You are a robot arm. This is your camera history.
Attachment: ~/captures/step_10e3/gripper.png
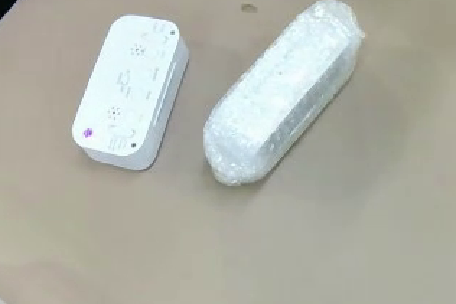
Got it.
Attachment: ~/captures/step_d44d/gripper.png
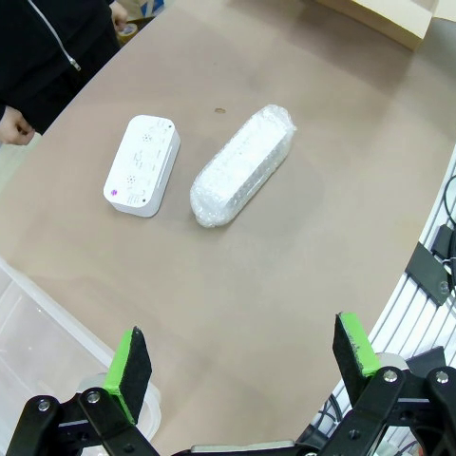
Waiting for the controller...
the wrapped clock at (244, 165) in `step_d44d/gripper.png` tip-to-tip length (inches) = 7
